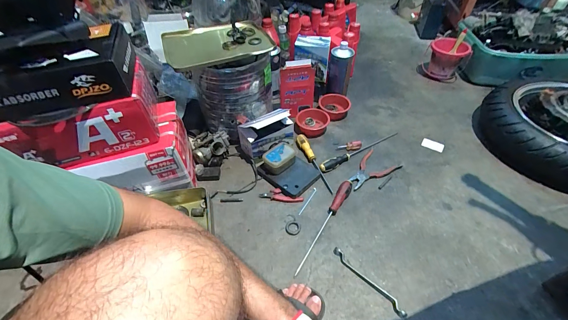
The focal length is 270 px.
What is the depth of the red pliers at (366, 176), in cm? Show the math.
Opposite edges: (351, 189), (402, 165)
Actual size across the view ≈ 17.5 cm
Size in the image = √((402 − 351)² + (189 − 165)²) = 56 px
Depth = focal length × actual size / size in the image = 270 × 17.5 / 56 = 84.4 cm
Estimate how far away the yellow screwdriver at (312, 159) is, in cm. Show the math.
Opposite edges: (302, 134), (331, 194)
Actual size across the view ≈ 21.4 cm
Size in the image = √((331 − 302)² + (194 − 134)²) = 67 px
Depth = focal length × actual size / size in the image = 270 × 21.4 / 67 = 86.2 cm
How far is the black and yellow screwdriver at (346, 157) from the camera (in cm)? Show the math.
Opposite edges: (320, 170), (396, 132)
Actual size across the view ≈ 28.4 cm
Size in the image = √((396 − 320)² + (170 − 132)²) = 85 px
Depth = focal length × actual size / size in the image = 270 × 28.4 / 85 = 90.2 cm
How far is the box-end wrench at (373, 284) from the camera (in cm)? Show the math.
Opposite edges: (334, 249), (407, 316)
Actual size across the view ≈ 22.8 cm
Size in the image = √((407 − 334)² + (316 − 249)²) = 99 px
Depth = focal length × actual size / size in the image = 270 × 22.8 / 99 = 62.2 cm
